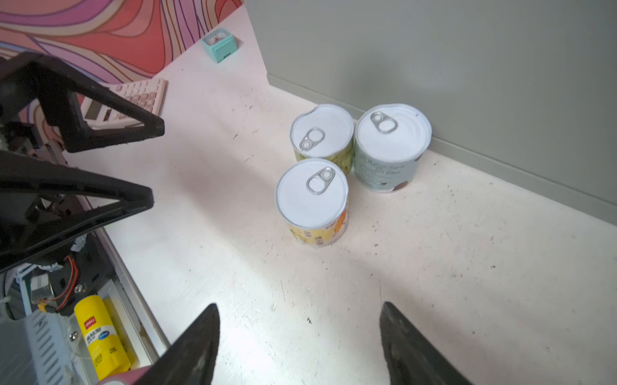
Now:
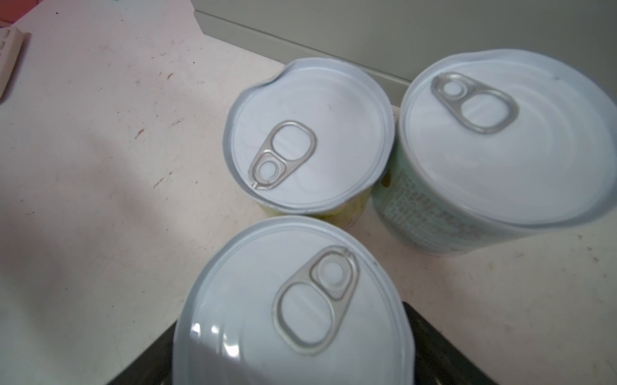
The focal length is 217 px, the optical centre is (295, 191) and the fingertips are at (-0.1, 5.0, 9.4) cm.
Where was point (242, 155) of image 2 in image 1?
[296, 140]
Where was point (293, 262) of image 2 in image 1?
[313, 171]
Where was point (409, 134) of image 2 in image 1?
[359, 133]
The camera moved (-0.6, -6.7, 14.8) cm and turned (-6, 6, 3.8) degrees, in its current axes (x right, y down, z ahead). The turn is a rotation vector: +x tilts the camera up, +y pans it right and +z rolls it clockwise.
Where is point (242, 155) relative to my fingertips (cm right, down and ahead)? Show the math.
Same point in image 1: (296, 140)
Lens distortion: small, but non-square pixels can throw off triangulation
Depth: about 9.6 cm
Right of the camera = (x - centre x) * depth / focal length = (242 - 295) * 9.6 / 217 = -2.3 cm
Down from the camera = (y - centre y) * depth / focal length = (155 - 191) * 9.6 / 217 = -1.6 cm
From the fingertips = (right, down, depth) - fingertips = (-2.3, -1.6, 9.6) - (-0.1, 5.0, 9.4) = (-2.2, -6.6, 0.2) cm
Would the fingertips close on that exact spot? no
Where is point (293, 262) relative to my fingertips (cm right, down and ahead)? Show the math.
Same point in image 1: (313, 171)
Lens distortion: small
Without the rotation = (313, 171) rotated by (6, -6, -3.8) degrees = (288, 147)
Shift in y = 147 - 262 = -115 px
Pixels from centre = 147 - 191 = -44 px
Depth = (focal length * move down - pixels from centre * move ahead) / shift = (217 * (-6.7) - (-44) * 14.8) / (-115) = (-1453.9 - (-651.2)) / (-115) = -802.7 / (-115) = 7.0 cm
Right of the camera: about -0.1 cm
Down from the camera: about 2.1 cm
From the fingertips = (right, down, depth) - fingertips = (-0.1, 2.1, 7.0) - (-0.1, 5.0, 9.4) = (0.0, -2.9, -2.4) cm
Would the fingertips close on that exact spot? no
